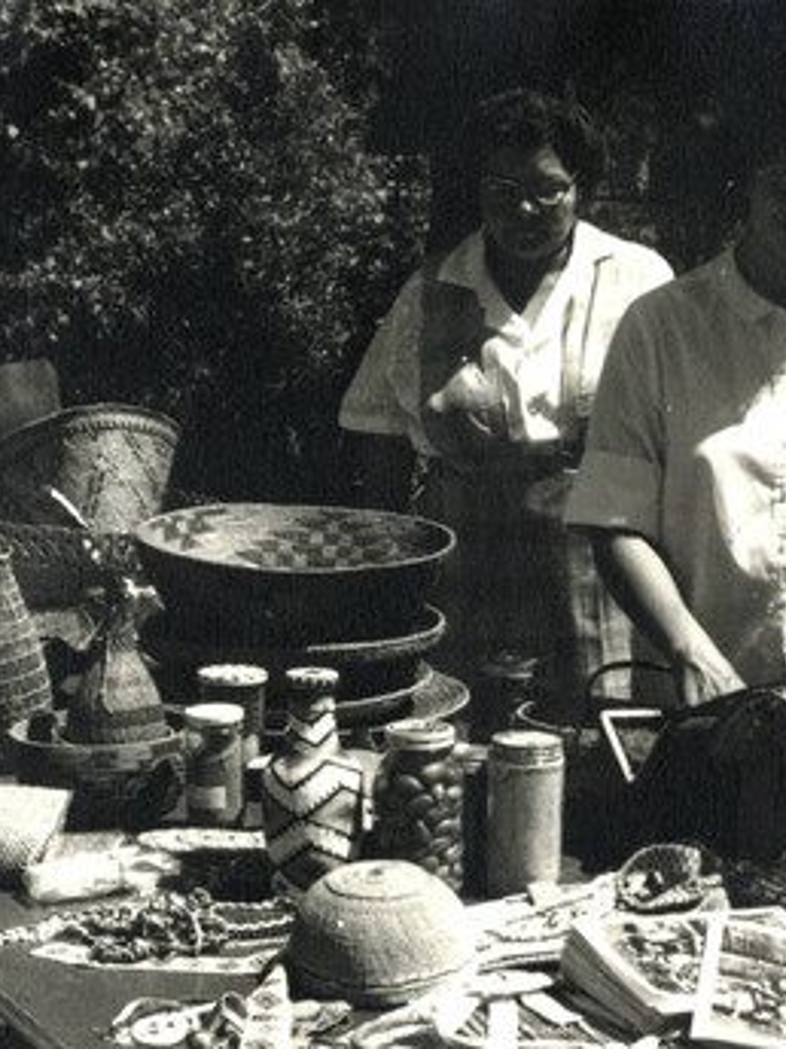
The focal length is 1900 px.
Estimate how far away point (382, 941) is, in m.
2.20
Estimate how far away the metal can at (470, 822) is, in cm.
262.7
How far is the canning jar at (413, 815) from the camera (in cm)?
252.3
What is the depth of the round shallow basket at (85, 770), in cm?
291.8
